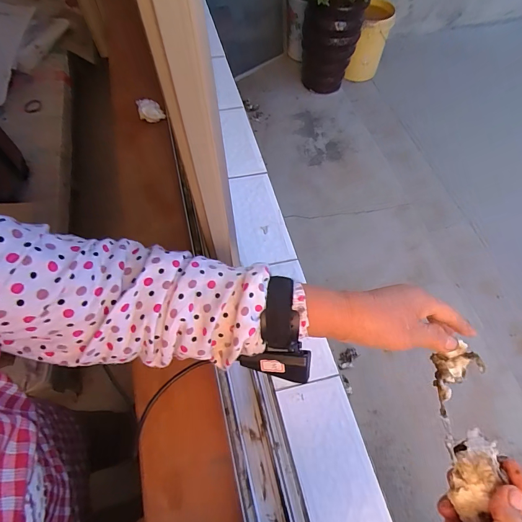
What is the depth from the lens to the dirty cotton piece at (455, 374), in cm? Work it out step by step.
Edges: (483, 362), (440, 412)
Physical size parallel to the image plane ≈ 6.4 cm
Apparent size = sqrt((483 - 440)^2 + (412 - 362)^2) = 66 px
Focal length ≈ 350 px
Distance = focal length * physical size / apparent size = 350 * 6.4 / 66 = 33.9 cm
